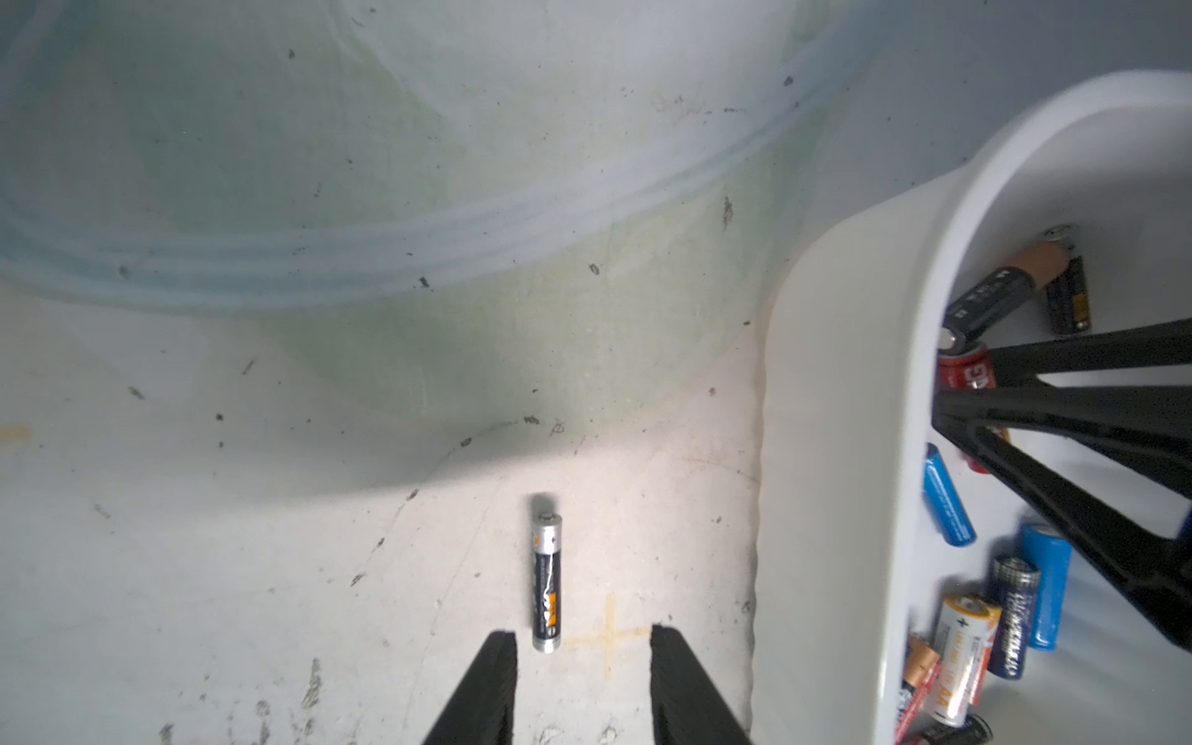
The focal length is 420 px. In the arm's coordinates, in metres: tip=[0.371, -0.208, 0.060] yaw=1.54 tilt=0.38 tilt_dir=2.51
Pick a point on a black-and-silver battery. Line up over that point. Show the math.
Black-and-silver battery: pixel (546, 583)
Spot straight below the gripper: (558, 543)
Error right in the image ≈ -0.004 m
Error up in the image ≈ -0.013 m
Image right, in the arm's axes = (cos(yaw), sin(yaw)) = (cos(1.54), sin(1.54)) = (0.031, 1.000)
Image up, in the arm's axes = (-sin(yaw), cos(yaw)) = (-1.000, 0.031)
Move = error right × image right + error up × image up = -0.004 × (0.031, 1.000) + (-0.013) × (-1.000, 0.031) = (0.013, -0.004) m
Target = tip + move = (0.371, -0.208) + (0.013, -0.004) = (0.384, -0.212) m
Distance to move = √(0.013² + (-0.004)²) = 0.014 m
Already lined up (within 0.02 m)? 0.014 < 0.02, so yes
